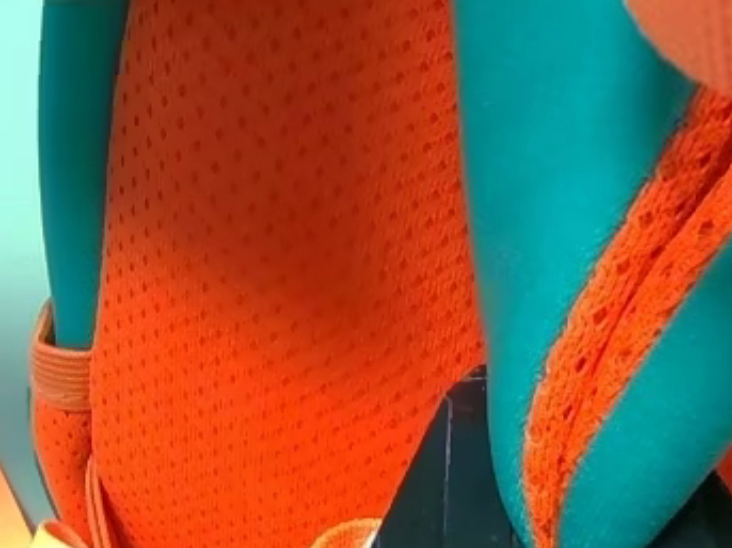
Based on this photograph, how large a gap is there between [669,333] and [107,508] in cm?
11.9

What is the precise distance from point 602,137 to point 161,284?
3.20 inches

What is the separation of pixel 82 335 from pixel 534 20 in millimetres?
100

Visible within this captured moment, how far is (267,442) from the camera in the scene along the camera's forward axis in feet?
0.46

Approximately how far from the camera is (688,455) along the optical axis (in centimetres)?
7.5

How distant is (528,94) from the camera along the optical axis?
82 millimetres

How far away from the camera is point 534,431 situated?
8.1 centimetres

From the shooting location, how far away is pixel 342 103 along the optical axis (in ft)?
0.38

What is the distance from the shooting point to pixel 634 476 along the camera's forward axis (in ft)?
0.25

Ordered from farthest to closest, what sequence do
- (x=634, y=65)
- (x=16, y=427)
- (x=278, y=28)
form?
(x=16, y=427) → (x=278, y=28) → (x=634, y=65)

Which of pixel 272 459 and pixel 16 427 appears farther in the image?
pixel 16 427

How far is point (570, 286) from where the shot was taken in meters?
0.08

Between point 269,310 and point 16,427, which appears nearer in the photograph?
point 269,310

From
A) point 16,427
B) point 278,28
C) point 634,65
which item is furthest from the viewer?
point 16,427

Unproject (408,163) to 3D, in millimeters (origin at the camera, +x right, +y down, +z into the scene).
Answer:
(6, -15, 116)

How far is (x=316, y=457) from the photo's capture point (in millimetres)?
138

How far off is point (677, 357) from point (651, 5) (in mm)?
30

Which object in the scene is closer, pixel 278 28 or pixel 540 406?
pixel 540 406

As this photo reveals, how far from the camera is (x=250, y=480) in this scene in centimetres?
14.3

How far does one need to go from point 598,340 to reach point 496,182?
0.068 ft

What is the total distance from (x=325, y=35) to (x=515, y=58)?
0.123 feet

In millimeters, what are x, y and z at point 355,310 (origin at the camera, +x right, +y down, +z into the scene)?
(-1, 6, 127)

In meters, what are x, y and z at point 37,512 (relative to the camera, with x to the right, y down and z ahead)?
(-0.097, 0.071, 0.257)
